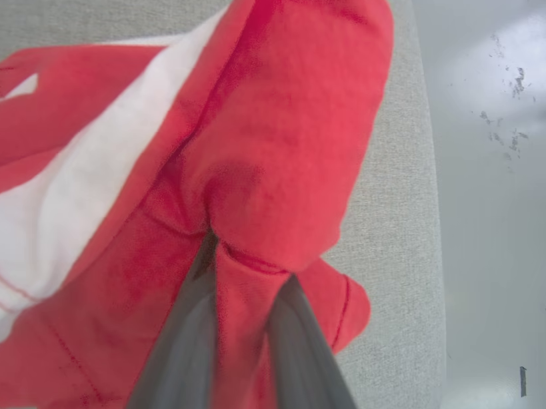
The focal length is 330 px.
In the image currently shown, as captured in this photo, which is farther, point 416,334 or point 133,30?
point 416,334

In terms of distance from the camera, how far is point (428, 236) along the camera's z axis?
0.844 feet

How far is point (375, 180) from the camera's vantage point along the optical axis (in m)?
0.235

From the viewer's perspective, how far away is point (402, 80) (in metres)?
0.261

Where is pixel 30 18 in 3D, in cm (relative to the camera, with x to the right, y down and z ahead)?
(-11.4, -8.8, 13.9)

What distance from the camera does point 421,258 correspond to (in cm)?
25.1

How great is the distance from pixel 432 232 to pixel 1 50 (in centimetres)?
28.6

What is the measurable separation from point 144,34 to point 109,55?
0.144ft

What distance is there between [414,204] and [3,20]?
10.52 inches

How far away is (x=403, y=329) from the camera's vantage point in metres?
0.237

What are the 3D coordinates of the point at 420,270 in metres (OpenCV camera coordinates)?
(0.103, 0.046, 0.249)

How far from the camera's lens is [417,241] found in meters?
0.250

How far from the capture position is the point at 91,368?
11.7 centimetres

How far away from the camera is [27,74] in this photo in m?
0.124

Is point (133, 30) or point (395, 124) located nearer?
point (133, 30)

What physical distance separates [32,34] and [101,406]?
166 millimetres
